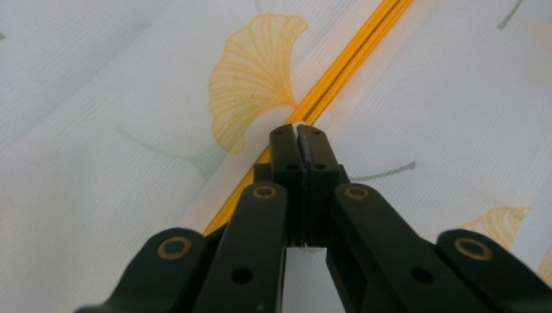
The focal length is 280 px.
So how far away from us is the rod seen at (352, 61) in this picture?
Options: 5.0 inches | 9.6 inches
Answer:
5.0 inches
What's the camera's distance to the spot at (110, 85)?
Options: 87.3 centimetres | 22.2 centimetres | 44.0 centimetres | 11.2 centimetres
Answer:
11.2 centimetres
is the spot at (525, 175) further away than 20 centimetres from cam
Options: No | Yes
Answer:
No
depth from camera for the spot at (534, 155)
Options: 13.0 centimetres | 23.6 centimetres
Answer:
13.0 centimetres
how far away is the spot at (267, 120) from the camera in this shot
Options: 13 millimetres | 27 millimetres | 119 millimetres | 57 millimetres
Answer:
119 millimetres
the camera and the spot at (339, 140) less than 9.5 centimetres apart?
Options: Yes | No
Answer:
No
